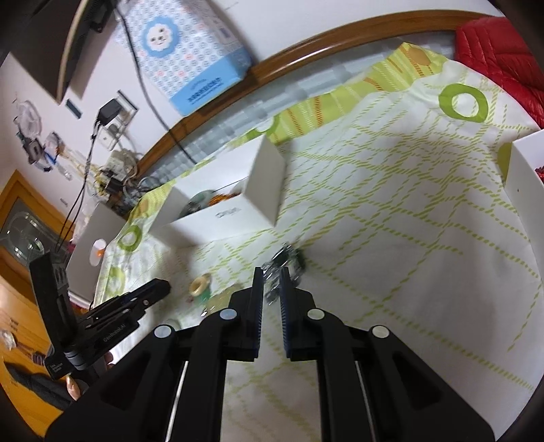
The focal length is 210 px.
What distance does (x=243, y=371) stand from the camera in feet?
0.40

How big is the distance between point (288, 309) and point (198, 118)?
419 mm

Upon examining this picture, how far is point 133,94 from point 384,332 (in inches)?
24.21

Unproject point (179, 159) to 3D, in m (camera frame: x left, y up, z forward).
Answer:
(0.259, 0.179, 0.544)

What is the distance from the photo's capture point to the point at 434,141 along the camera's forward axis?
13.2 cm

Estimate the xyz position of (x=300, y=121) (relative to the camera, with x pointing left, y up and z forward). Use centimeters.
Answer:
(-4.1, 13.7, 26.0)

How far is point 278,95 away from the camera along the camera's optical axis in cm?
34.8

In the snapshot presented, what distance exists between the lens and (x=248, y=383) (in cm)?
11.3

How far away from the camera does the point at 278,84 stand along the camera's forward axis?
1.077 feet

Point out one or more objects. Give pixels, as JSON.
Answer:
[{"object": "sparkly silver bracelet", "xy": [284, 263]}]

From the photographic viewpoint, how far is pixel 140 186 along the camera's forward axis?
59.7cm

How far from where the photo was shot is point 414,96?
6.70 inches

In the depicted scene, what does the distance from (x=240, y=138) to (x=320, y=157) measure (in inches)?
6.66

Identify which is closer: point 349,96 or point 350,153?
point 350,153

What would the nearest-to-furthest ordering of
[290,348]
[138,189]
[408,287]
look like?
1. [290,348]
2. [408,287]
3. [138,189]

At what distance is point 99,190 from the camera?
0.67 m

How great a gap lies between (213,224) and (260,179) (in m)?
0.06

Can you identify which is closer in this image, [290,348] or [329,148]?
[290,348]
